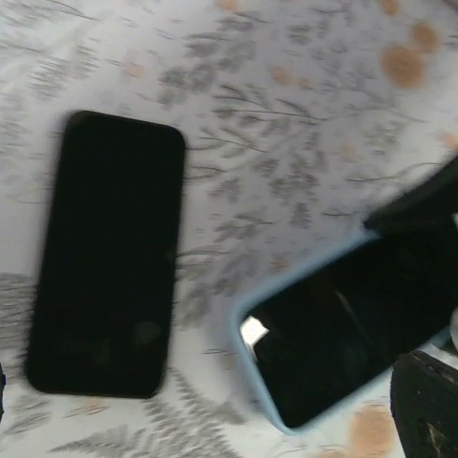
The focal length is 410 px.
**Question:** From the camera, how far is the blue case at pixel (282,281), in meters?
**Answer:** roughly 0.219 meters

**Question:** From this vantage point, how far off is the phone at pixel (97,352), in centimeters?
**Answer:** roughly 20.2 centimeters

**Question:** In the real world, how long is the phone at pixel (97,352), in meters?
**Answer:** roughly 0.147 meters

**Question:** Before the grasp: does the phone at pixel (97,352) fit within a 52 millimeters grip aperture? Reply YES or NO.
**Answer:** NO

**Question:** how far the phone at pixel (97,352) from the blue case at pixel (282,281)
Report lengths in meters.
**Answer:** roughly 0.101 meters

